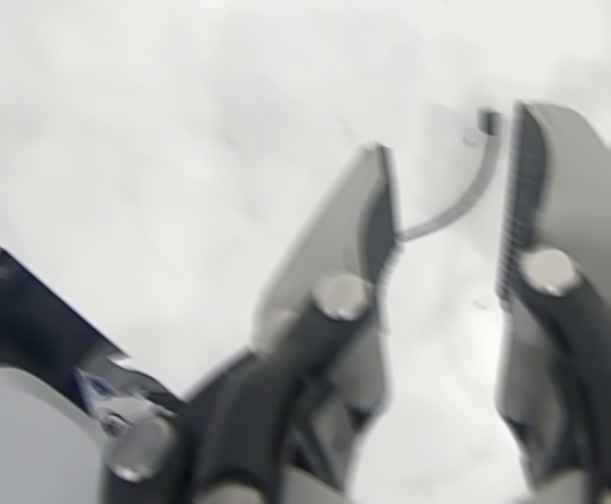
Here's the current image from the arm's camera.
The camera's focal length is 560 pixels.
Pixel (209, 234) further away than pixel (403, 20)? yes
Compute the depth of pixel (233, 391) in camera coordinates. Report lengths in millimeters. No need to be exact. 81
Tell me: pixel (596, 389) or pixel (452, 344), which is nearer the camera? pixel (596, 389)
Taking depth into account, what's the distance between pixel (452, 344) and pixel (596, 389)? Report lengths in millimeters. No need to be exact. 132
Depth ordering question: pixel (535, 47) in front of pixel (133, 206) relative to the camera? yes
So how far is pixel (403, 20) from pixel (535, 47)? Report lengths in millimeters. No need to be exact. 32
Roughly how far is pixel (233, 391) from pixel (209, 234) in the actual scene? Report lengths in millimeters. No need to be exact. 138
